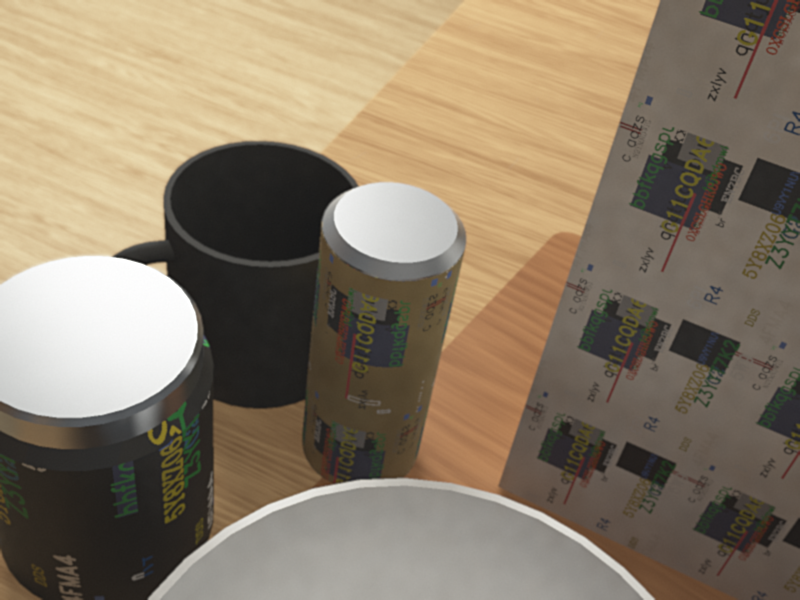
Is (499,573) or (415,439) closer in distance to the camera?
(499,573)

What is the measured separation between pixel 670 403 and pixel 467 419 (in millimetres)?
124

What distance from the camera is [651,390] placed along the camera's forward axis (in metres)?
0.370

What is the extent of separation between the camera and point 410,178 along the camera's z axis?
602 millimetres

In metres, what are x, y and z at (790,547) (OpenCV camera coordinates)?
(0.152, 0.096, 0.387)

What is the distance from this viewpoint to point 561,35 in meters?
0.756

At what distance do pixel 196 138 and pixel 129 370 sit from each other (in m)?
1.399

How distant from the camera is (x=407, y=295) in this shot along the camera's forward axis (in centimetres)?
34.9

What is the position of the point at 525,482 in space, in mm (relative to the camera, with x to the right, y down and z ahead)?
(55, 80, 434)

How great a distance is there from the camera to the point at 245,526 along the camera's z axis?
32.7cm

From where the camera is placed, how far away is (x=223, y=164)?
457mm

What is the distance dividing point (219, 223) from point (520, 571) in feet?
0.737

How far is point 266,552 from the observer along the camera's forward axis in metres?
0.342

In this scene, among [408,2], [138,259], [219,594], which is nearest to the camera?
[219,594]

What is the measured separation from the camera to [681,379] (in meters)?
0.361

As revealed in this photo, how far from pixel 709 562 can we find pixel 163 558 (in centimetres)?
22.1

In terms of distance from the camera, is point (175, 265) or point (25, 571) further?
point (175, 265)
